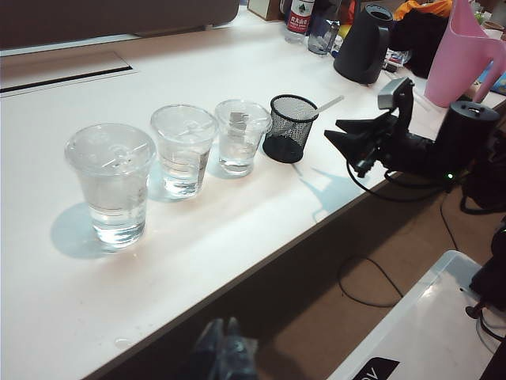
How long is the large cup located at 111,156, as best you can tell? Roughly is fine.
approximately 0.15 m
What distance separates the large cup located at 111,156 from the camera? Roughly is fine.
approximately 0.40 m
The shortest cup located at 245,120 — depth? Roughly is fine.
approximately 0.58 m
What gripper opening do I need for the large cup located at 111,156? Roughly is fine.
approximately 0.08 m
